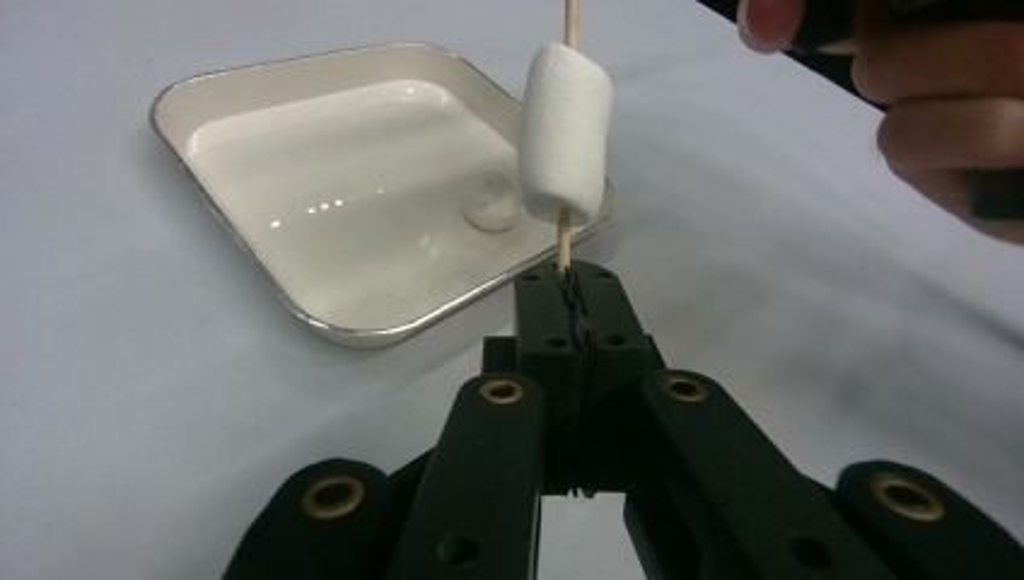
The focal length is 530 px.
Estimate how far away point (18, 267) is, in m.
0.166
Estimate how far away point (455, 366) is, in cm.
18.1
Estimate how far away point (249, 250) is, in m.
0.169
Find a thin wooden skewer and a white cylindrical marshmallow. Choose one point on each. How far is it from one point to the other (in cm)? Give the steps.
Thin wooden skewer: pixel (563, 216), depth ≈ 11.4 cm
White cylindrical marshmallow: pixel (566, 107), depth ≈ 10.7 cm
Difference across the image ≈ 2.1 cm
Depth difference = 11.4 − 10.7 = 0.7 cm
Total distance = √(difference across the image² + depth difference²) = √(2.1² + 0.7²) = 2.2 cm
